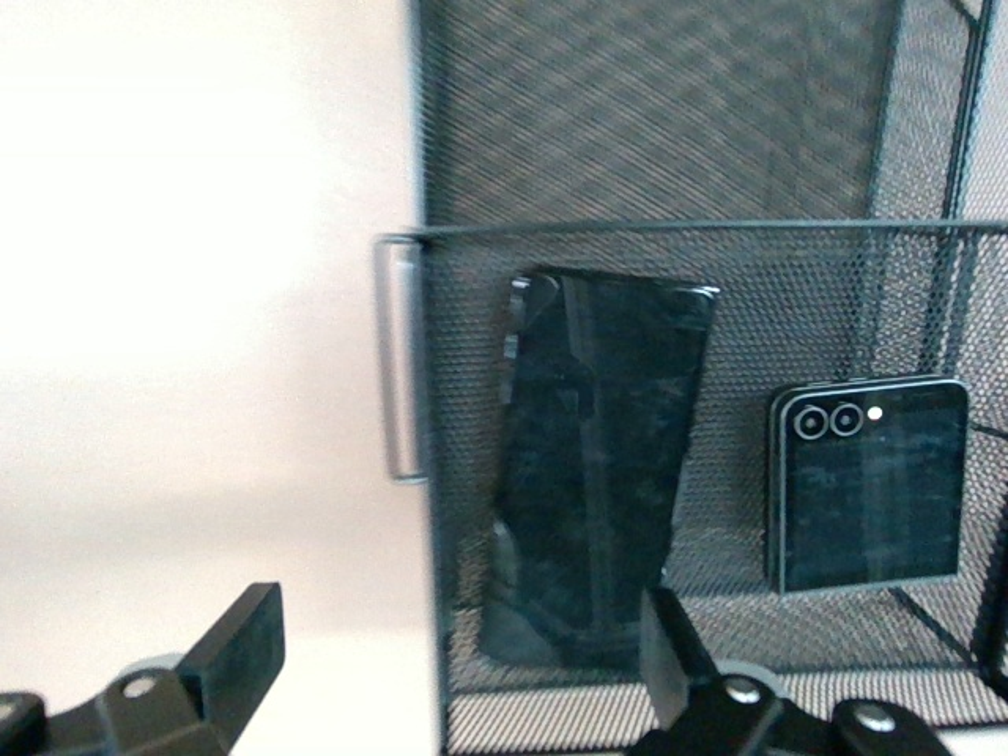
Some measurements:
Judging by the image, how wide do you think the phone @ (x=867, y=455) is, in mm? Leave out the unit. 80
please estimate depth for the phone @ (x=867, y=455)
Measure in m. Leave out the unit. 0.246
